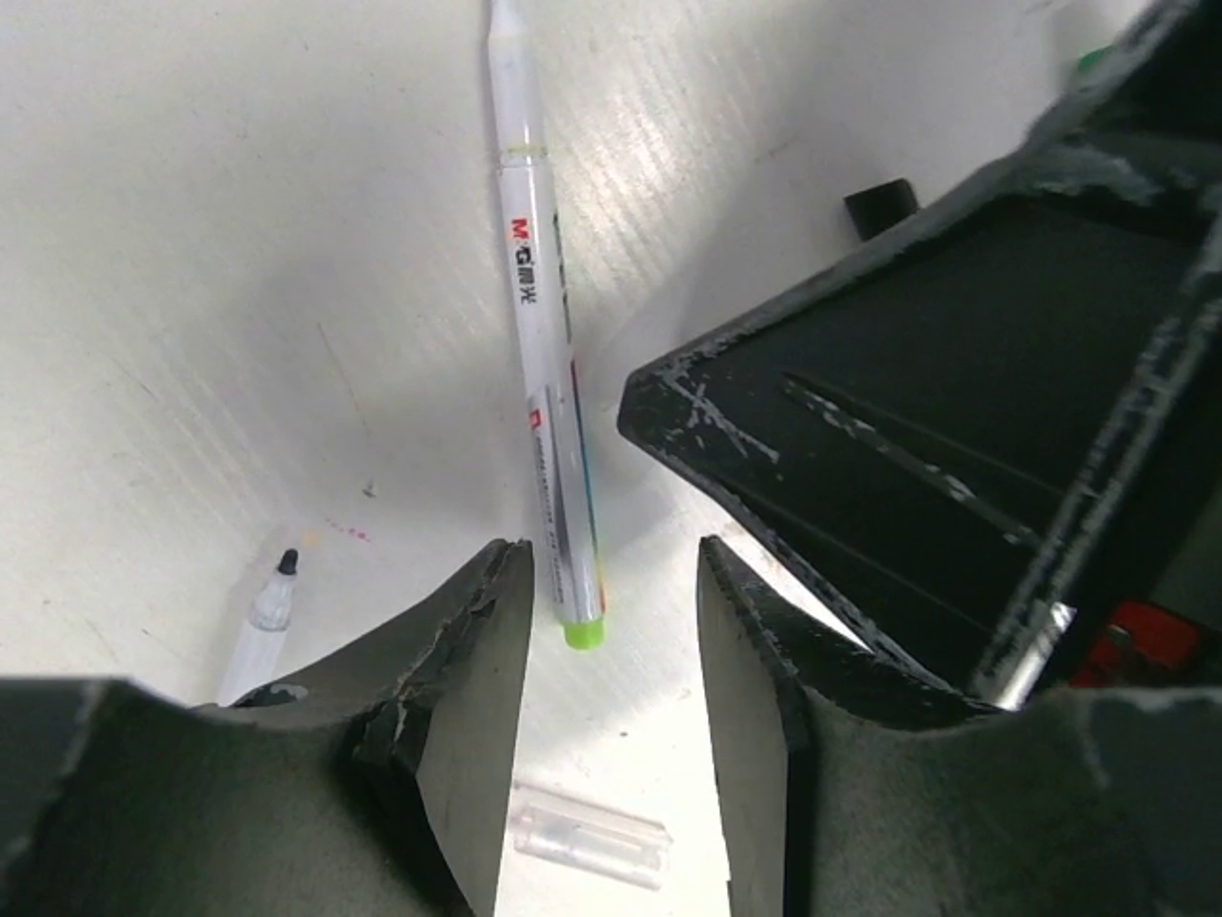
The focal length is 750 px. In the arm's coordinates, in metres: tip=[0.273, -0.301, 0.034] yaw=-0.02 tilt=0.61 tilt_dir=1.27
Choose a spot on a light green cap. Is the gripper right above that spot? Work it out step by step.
Light green cap: at (579, 635)
Where the gripper would land: (598, 526)
Offset right in the image ≈ -0.004 m
Offset up in the image ≈ -0.026 m
Image right, in the arm's axes = (cos(yaw), sin(yaw)) = (cos(-0.02), sin(-0.02)) = (1.000, -0.020)
Image up, in the arm's axes = (-sin(yaw), cos(yaw)) = (0.020, 1.000)
Move = offset right × image right + offset up × image up = -0.004 × (1.000, -0.020) + (-0.026) × (0.020, 1.000) = (-0.005, -0.026) m
Target = tip + move = (0.273, -0.301) + (-0.005, -0.026) = (0.268, -0.327) m
Distance to move = √((-0.005)² + (-0.026)²) = 0.026 m
Lined up (within 0.02 m)? 0.026 ≥ 0.02, so no
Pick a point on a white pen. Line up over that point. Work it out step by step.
White pen: at (527, 191)
Where the gripper would land: (598, 526)
Offset right in the image ≈ -0.014 m
Offset up in the image ≈ 0.069 m
Image right, in the arm's axes = (cos(yaw), sin(yaw)) = (cos(-0.02), sin(-0.02)) = (1.000, -0.020)
Image up, in the arm's axes = (-sin(yaw), cos(yaw)) = (0.020, 1.000)
Move = offset right × image right + offset up × image up = -0.014 × (1.000, -0.020) + 0.069 × (0.020, 1.000) = (-0.013, 0.069) m
Target = tip + move = (0.273, -0.301) + (-0.013, 0.069) = (0.260, -0.232) m
Distance to move = √((-0.013)² + 0.069²) = 0.070 m
Lined up already (within 0.02 m)? 0.070 ≥ 0.02, so no
